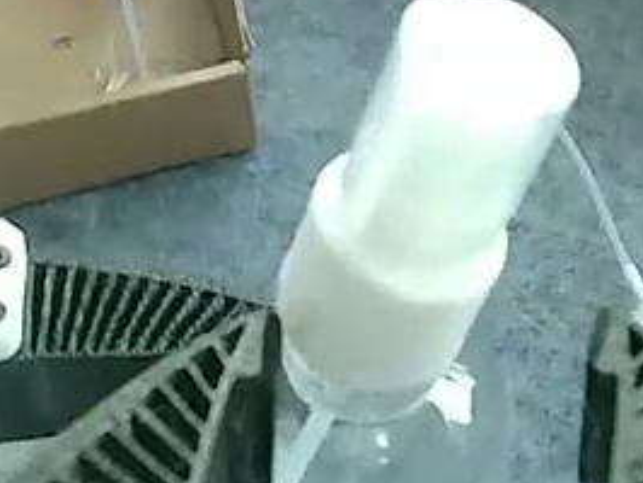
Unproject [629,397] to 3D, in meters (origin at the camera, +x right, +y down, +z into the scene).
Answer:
(0.030, 0.015, 0.108)

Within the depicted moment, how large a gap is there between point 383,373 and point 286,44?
10.90 inches

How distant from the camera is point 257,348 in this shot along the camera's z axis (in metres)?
0.13

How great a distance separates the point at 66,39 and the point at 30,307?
0.25 metres

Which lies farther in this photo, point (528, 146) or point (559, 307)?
point (559, 307)

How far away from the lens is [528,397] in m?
0.32

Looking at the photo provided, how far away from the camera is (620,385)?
0.11 metres

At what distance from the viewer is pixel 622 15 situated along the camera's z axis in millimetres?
395

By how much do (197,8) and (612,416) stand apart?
31.7 centimetres

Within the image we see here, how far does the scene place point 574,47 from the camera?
388 mm

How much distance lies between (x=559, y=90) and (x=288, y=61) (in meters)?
0.29

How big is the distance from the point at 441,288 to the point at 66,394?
76mm

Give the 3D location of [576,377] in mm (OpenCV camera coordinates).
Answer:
(74, 40, 319)

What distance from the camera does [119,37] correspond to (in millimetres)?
354

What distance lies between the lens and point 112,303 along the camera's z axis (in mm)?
186

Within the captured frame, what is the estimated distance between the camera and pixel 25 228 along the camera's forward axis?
14.11 inches

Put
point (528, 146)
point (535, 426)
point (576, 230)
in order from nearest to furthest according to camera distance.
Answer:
point (528, 146), point (535, 426), point (576, 230)

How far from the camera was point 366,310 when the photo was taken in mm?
127

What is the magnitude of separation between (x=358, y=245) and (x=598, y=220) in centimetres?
24.0

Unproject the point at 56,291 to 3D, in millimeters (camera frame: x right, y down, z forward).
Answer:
(-43, 8, 182)

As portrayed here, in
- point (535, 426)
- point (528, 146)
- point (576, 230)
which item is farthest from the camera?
point (576, 230)

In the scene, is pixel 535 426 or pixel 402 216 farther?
pixel 535 426

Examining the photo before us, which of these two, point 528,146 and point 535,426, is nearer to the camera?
point 528,146
